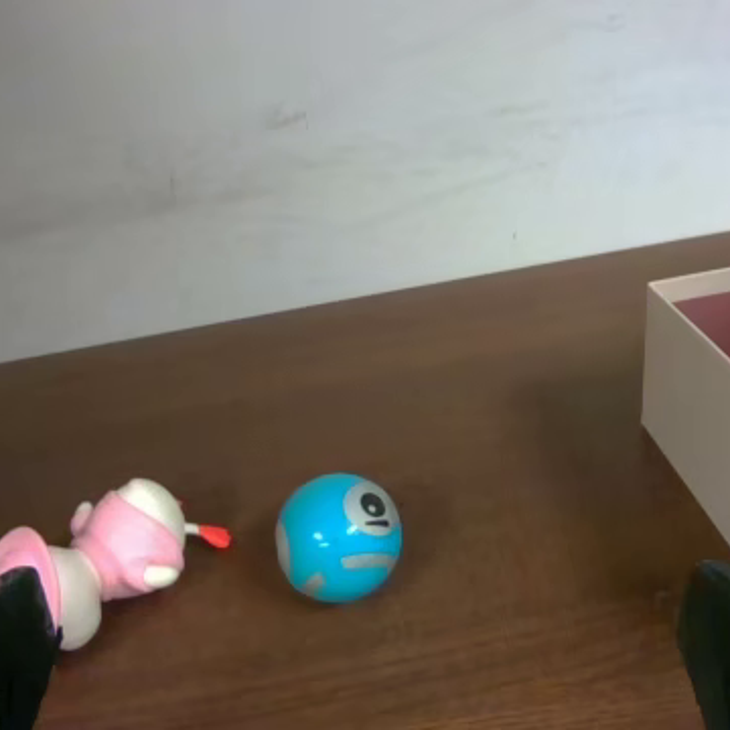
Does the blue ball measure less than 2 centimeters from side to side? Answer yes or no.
no
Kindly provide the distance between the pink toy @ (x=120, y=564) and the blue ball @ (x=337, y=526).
Looks like 11.5 centimeters.
